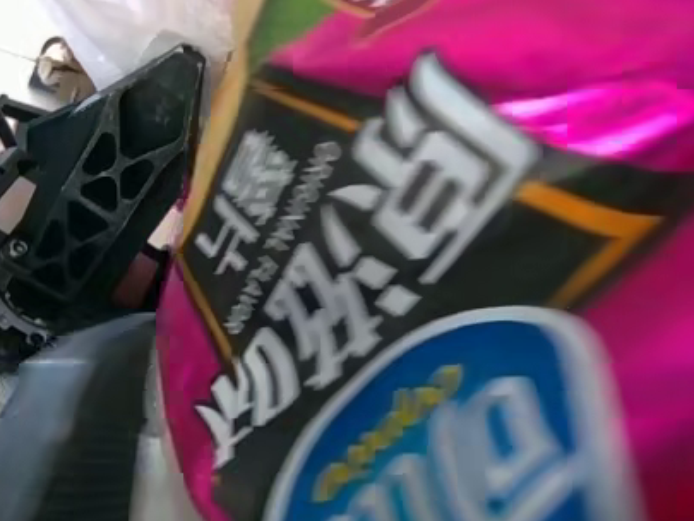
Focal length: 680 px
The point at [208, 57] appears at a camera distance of 12.9 cm.
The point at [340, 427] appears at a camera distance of 7.6 cm.
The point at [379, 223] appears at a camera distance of 7.8 cm.
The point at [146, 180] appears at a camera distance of 13.7 cm.
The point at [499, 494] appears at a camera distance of 7.3 cm.
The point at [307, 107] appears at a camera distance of 8.7 cm.
